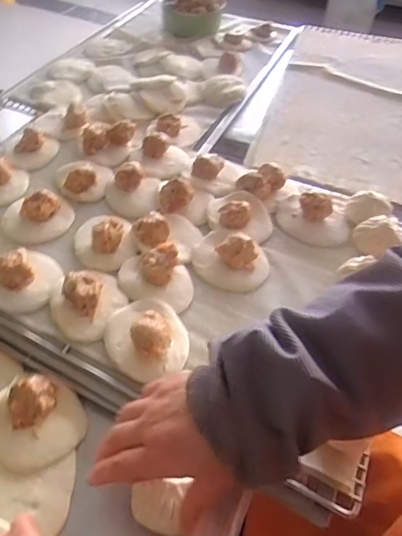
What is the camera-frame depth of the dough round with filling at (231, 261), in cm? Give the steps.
Edges: (191, 261), (268, 261)
Actual size across the line of sight ≈ 9.4 cm
Apparent size = 268 − 191 = 77 px
Focal length ≈ 490 px
Distance from the camera = focal length × actual size / apparent size = 490 × 9.4 / 77 = 59.8 cm
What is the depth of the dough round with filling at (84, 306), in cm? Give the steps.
Edges: (109, 275), (64, 335)
Actual size across the line of sight ≈ 8.3 cm
Apparent size = √((109 − 64)² + (335 − 275)²) = 75 px
Distance from the camera = focal length × actual size / apparent size = 490 × 8.3 / 75 = 54.2 cm
